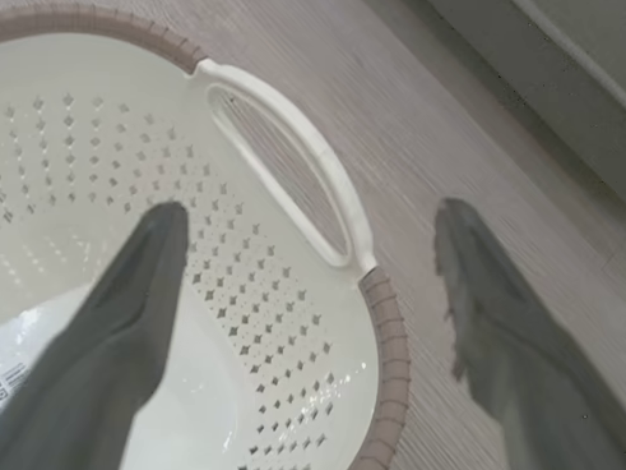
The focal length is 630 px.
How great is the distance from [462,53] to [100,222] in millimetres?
352

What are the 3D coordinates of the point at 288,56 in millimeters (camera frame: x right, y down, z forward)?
(-20, -143, 487)

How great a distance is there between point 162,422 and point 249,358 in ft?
0.18

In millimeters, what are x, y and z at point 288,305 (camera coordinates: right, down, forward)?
(-12, 33, 306)

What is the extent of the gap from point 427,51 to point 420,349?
0.26 meters

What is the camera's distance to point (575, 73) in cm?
42.2

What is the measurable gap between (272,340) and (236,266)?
0.136ft

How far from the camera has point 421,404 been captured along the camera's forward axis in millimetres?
412

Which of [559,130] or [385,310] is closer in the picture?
[385,310]

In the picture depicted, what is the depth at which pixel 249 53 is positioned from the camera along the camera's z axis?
1.561ft

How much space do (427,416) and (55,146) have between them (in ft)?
0.90

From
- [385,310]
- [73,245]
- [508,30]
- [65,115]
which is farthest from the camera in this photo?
[508,30]

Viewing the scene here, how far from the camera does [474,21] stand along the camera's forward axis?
46.9 cm

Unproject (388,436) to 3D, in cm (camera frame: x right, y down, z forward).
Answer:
(2.6, 6.9, 22.8)

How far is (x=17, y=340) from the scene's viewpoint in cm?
34.0

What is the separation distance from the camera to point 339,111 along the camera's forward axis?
48.2 centimetres

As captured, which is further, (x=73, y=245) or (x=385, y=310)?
(x=73, y=245)

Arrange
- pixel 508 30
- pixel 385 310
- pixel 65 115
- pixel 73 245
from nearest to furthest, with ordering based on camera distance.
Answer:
pixel 385 310
pixel 65 115
pixel 73 245
pixel 508 30

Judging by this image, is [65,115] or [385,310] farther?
[65,115]

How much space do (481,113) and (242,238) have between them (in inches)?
11.90

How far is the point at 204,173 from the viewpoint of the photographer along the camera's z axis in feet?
0.99

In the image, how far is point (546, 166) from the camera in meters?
0.53

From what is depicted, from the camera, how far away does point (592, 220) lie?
1.709 feet
